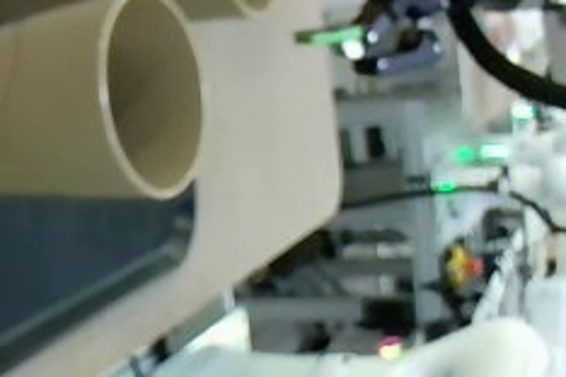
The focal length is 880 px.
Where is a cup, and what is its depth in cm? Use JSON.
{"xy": [78, 97], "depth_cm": 32.0}
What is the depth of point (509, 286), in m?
2.666
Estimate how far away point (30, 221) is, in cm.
53.2
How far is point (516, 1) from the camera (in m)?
0.545
